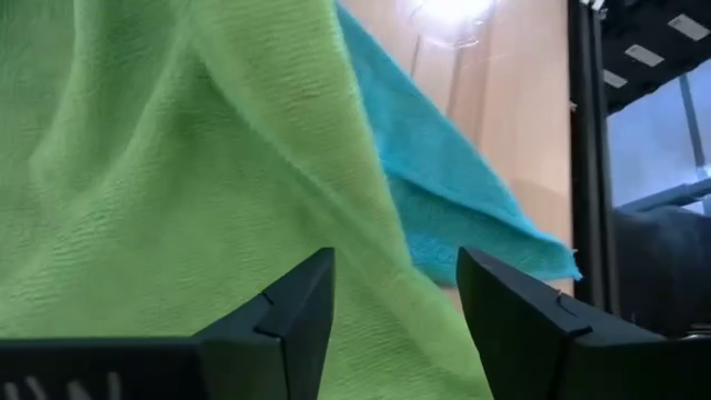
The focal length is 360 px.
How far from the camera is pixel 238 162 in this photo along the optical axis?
153mm

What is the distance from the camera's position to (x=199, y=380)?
36 millimetres

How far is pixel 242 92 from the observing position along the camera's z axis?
12.0 centimetres

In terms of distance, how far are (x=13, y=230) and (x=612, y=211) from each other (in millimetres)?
304

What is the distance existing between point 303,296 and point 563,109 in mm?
254

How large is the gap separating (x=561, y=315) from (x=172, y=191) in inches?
5.48

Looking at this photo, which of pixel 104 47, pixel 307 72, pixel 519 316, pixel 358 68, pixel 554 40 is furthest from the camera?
pixel 554 40

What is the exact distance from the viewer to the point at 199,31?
0.117 metres

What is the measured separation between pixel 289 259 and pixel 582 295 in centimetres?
16.8

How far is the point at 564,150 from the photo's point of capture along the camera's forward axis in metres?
0.239

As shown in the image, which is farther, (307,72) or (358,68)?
(358,68)

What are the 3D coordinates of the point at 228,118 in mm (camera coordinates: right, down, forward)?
(-55, -36, 151)

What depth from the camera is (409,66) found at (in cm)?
21.6

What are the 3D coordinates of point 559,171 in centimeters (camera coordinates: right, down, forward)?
(13.0, -2.1, 23.1)

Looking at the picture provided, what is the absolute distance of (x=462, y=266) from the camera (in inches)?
3.84

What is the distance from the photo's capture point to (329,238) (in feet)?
0.493

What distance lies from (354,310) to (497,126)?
5.88 inches

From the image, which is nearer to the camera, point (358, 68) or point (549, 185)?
point (358, 68)

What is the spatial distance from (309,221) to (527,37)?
22.8 centimetres

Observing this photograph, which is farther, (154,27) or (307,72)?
(154,27)

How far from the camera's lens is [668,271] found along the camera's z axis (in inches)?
16.56

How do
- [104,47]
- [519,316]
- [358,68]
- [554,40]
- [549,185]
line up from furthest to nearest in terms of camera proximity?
[554,40] > [549,185] > [358,68] > [104,47] > [519,316]

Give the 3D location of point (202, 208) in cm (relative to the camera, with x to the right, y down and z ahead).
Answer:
(-6.4, 0.2, 14.7)
